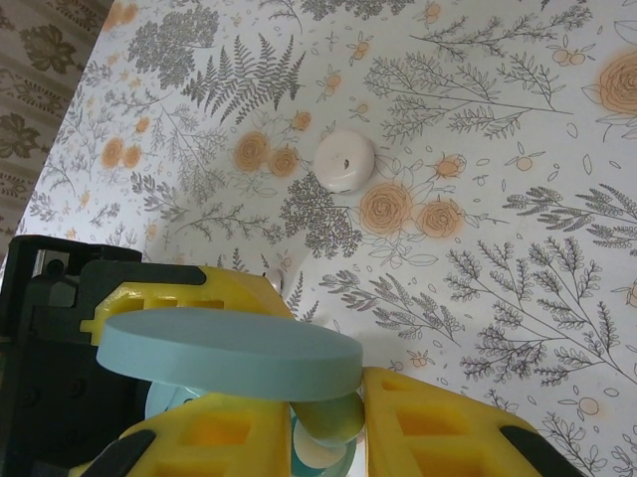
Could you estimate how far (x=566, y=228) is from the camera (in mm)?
236

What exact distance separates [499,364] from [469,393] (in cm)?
2.6

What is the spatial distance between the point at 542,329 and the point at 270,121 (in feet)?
0.911

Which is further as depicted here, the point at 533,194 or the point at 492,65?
the point at 492,65

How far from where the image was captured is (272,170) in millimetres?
351

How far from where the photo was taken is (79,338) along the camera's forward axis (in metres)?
0.114

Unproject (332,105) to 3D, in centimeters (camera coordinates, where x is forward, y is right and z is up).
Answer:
(33.4, 1.0, 11.4)

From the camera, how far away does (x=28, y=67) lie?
0.559 m

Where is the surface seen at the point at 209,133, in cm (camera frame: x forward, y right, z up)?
(39.8, -11.5, 10.7)

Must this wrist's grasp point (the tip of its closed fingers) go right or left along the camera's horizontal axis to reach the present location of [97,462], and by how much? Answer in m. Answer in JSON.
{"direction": "left", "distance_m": 0.034}

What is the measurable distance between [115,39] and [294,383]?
60.7 cm

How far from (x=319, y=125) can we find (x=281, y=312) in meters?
0.245

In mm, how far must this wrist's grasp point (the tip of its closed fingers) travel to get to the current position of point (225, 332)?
29

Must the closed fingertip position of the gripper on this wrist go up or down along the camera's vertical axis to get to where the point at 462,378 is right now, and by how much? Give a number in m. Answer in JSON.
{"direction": "down", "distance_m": 0.053}

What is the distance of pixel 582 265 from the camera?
0.228 meters

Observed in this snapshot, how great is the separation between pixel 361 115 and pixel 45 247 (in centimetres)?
24.9

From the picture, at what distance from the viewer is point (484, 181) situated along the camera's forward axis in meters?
0.264

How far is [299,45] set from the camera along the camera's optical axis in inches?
14.42

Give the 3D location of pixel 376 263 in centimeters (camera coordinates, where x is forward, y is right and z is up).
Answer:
(28.7, 4.1, -1.9)

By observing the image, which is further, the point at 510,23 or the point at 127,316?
the point at 510,23

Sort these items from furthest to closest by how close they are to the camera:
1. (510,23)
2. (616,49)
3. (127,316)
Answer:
(510,23)
(616,49)
(127,316)

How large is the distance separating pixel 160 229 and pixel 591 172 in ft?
1.226

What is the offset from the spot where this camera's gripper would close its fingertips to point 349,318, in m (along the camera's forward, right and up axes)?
(0.195, 0.020, -0.024)

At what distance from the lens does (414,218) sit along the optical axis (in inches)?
11.07

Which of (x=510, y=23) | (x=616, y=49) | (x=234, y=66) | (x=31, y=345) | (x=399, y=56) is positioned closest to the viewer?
(x=31, y=345)

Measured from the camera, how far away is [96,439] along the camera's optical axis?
134mm

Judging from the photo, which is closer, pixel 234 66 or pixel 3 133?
pixel 234 66
